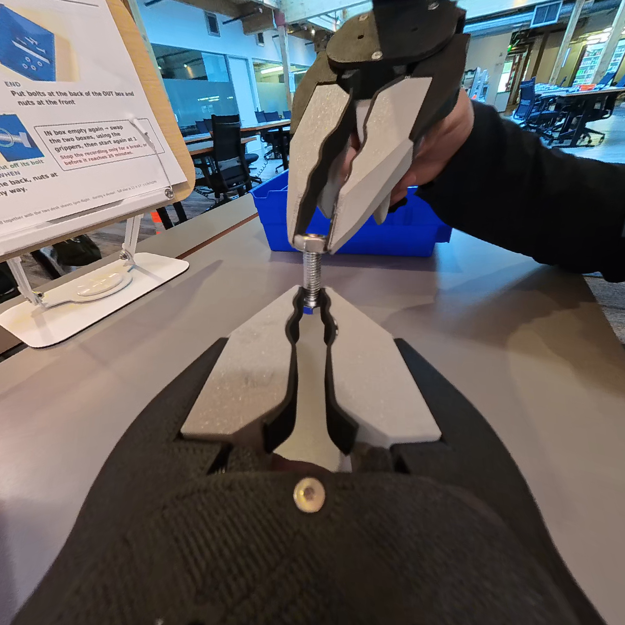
Find the distance between the surface at (x=0, y=144) and the camera. Round it. Answer: 0.24 m
Which one's nearer, the surface at (x=303, y=250) or the surface at (x=142, y=568)? Answer: The surface at (x=142, y=568)
Range to the surface at (x=568, y=105)? Round it. Answer: 4.32 m
What's the distance to the surface at (x=339, y=114) from the camera position? Round it. Answer: 0.14 m
Check whether the distance from the camera to the surface at (x=341, y=152) is below 0.089 m. Answer yes or no. Answer: No
Checking: how far is the surface at (x=50, y=426) from my camera right now? Round it. Answer: 0.22 m
